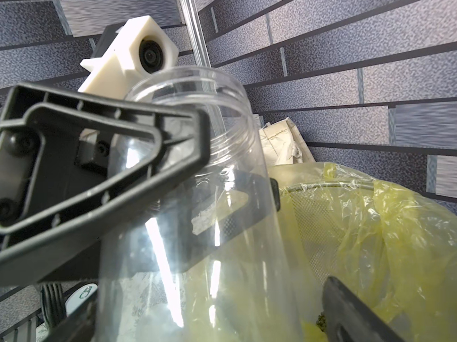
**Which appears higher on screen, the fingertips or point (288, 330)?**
The fingertips are higher in the image.

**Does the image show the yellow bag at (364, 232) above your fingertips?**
Yes.

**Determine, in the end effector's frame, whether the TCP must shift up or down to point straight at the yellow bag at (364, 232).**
In the gripper frame, pointing straight at the yellow bag at (364, 232) requires the gripper to move down.

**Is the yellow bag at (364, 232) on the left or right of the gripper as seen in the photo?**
Horizontally, the yellow bag is offset from the gripper to the right.

